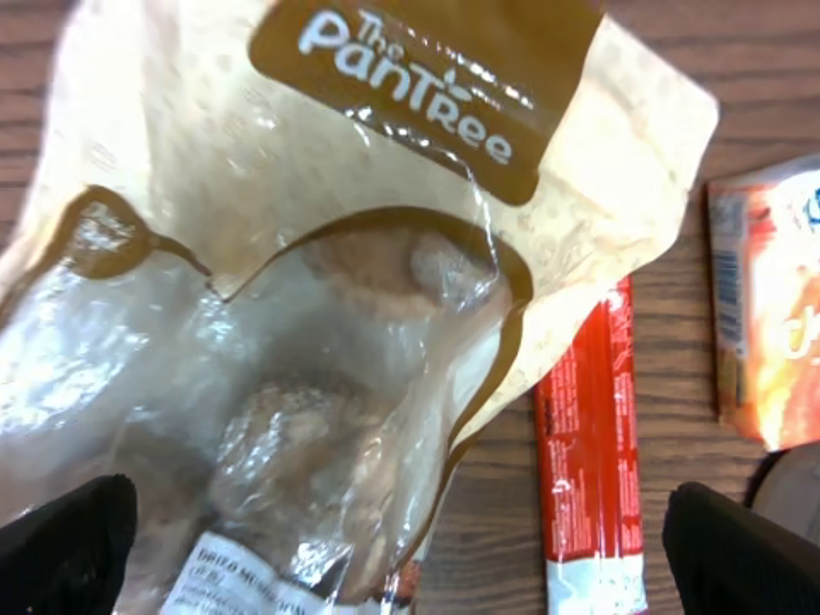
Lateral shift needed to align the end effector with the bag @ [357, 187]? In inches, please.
Left: 0.4 in
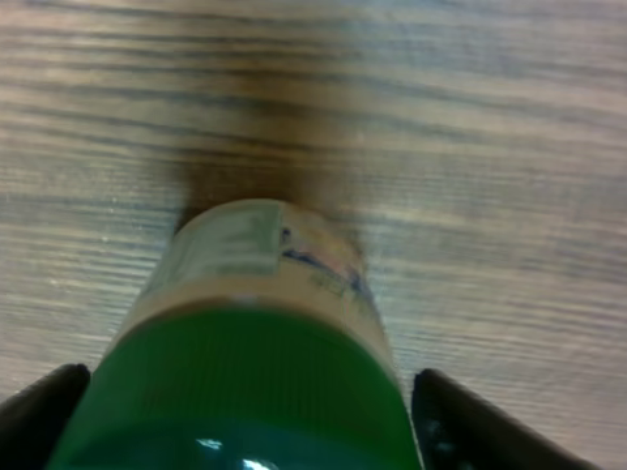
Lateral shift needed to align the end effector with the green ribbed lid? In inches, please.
Left: 0.1 in
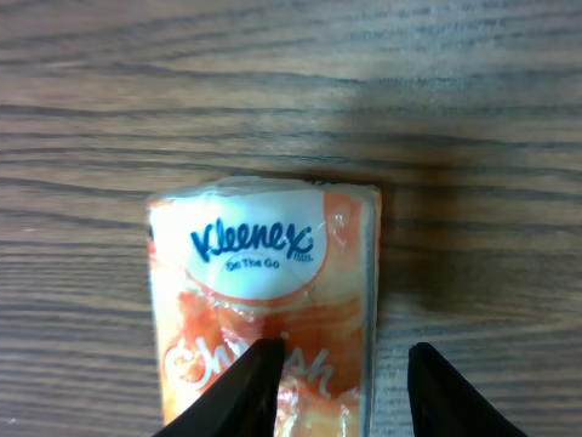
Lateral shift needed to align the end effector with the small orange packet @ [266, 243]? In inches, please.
Left: 0.7 in
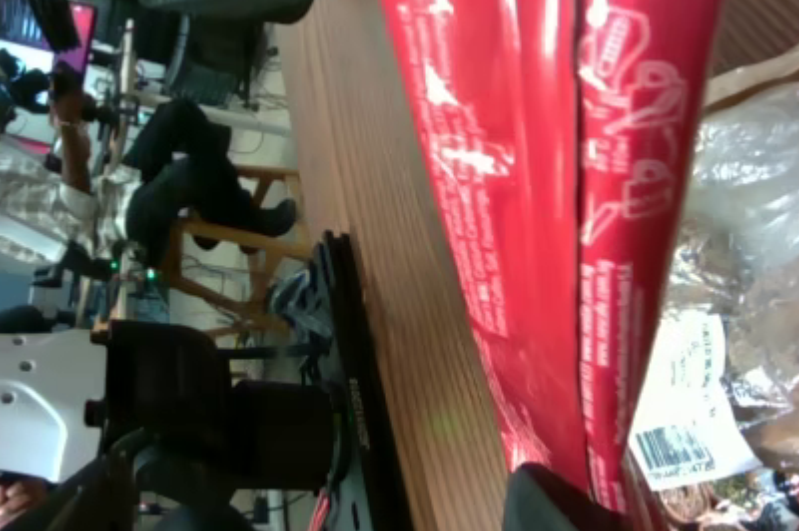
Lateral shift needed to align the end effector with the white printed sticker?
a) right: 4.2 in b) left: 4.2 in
a
